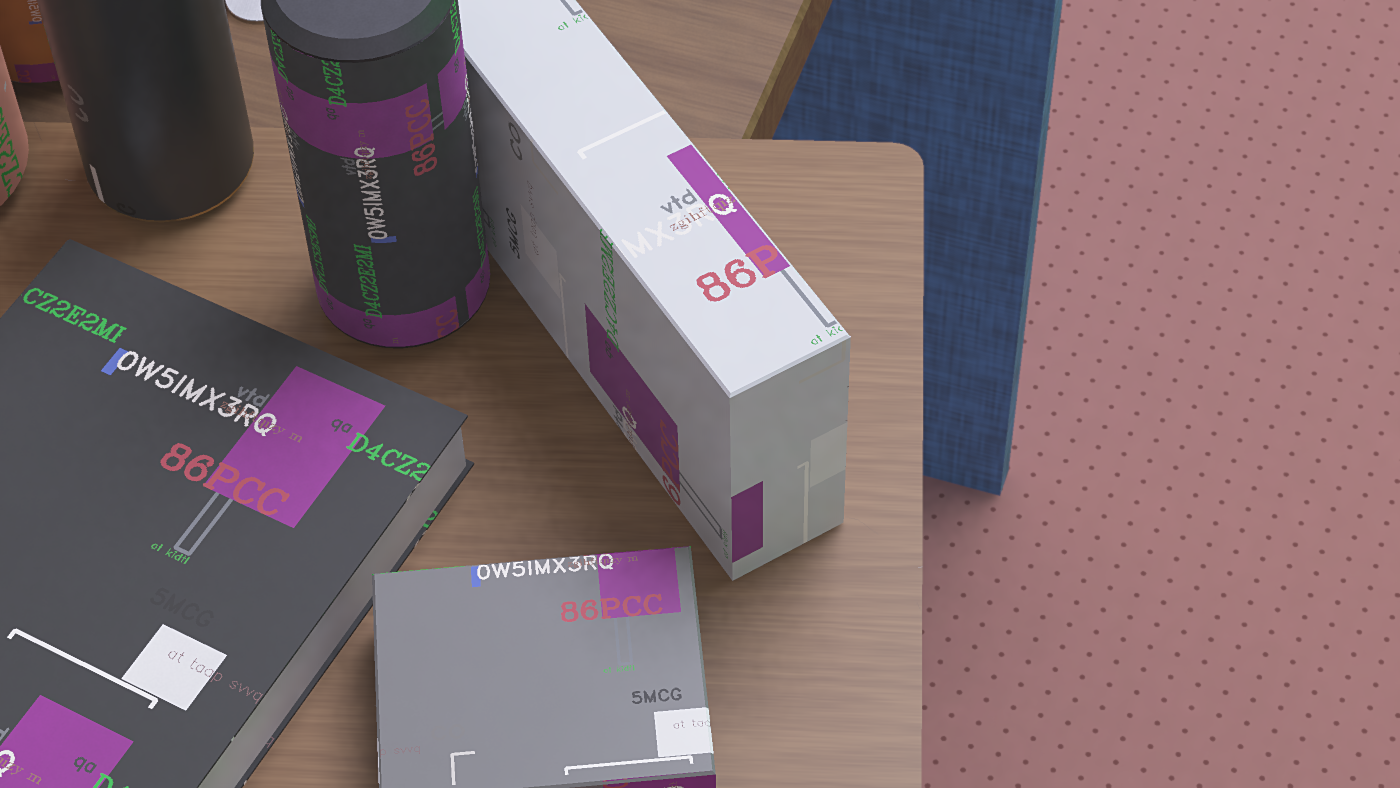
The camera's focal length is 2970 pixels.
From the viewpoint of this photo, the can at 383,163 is 32.4 in away.
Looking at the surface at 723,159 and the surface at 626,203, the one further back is the surface at 723,159.
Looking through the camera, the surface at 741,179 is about 36.7 in away.
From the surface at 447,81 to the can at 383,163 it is 1.2 in.
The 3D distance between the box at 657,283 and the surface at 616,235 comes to 0.8 in.
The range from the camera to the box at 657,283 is 31.3 in.
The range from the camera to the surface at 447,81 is 32.1 in.
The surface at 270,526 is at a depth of 32.6 in.
